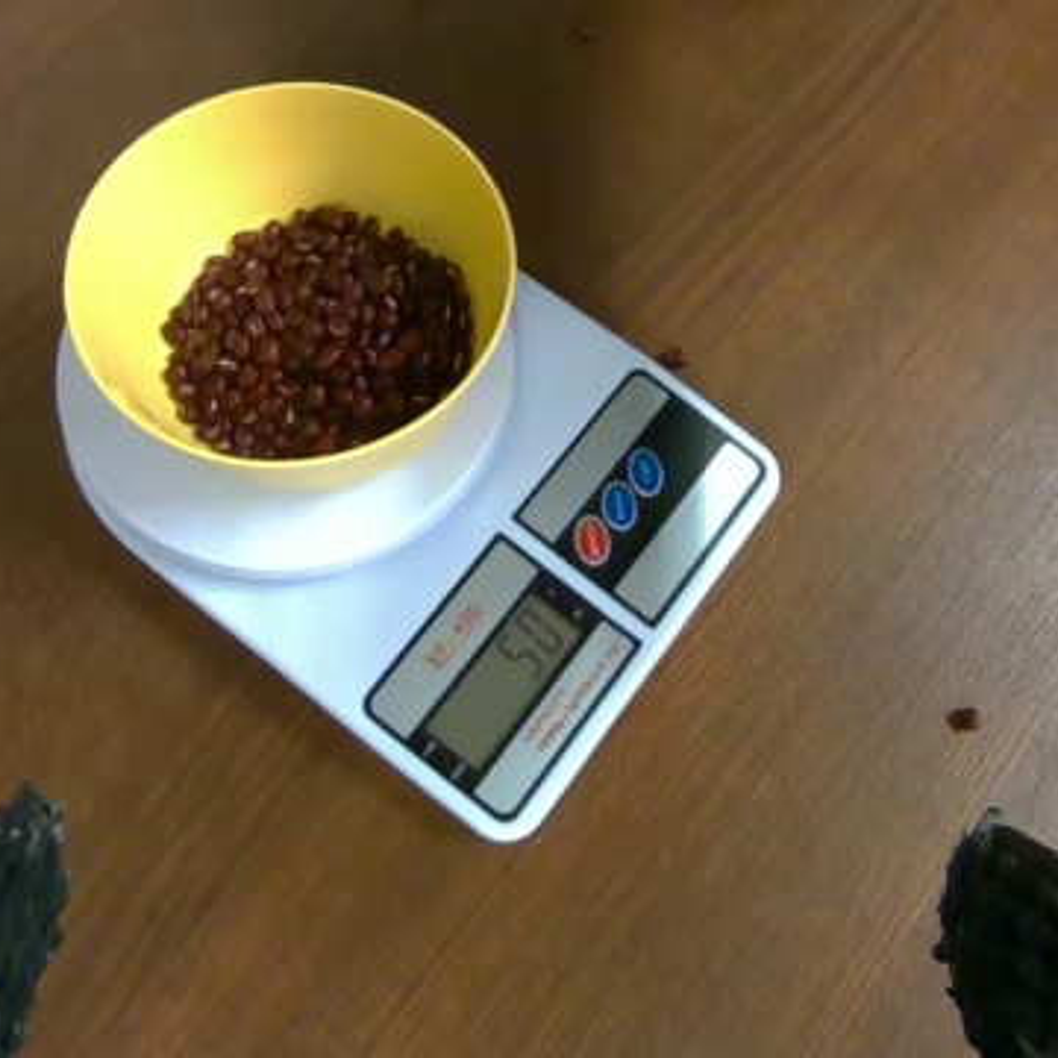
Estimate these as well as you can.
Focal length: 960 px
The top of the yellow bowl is 0.084 m above the table.
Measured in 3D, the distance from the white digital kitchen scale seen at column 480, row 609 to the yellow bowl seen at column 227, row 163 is 0.154 m.
